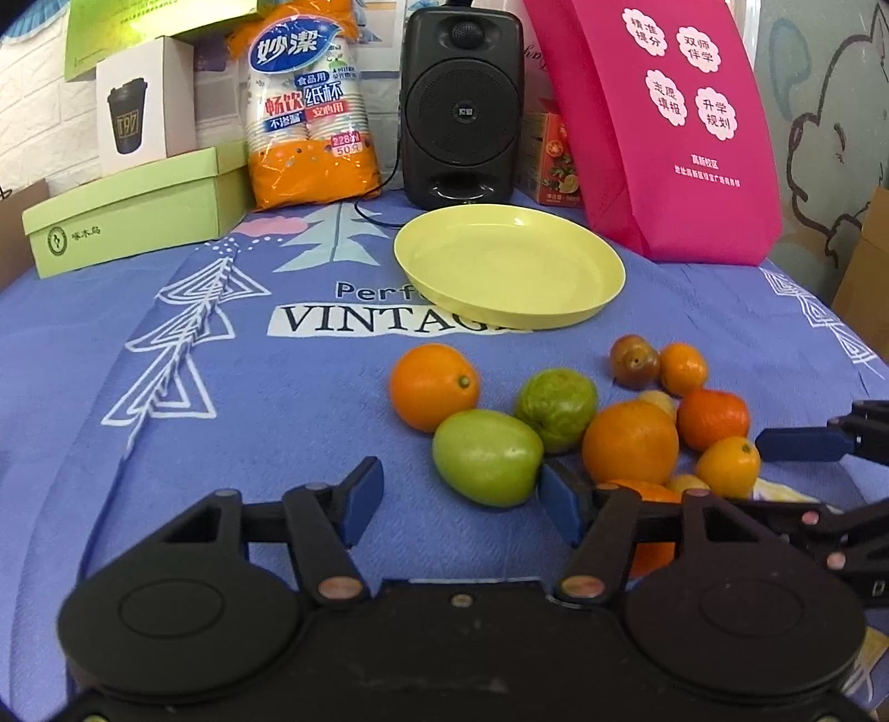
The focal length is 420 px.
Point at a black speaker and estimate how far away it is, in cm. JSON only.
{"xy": [462, 105], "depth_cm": 38.6}
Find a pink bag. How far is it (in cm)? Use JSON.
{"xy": [683, 127], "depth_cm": 38.7}
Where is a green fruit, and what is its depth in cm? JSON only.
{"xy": [486, 454], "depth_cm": 15.6}
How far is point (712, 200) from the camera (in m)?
0.410
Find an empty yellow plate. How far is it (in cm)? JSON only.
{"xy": [555, 318], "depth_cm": 28.4}
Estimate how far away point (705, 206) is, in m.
0.407
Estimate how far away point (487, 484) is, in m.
0.155
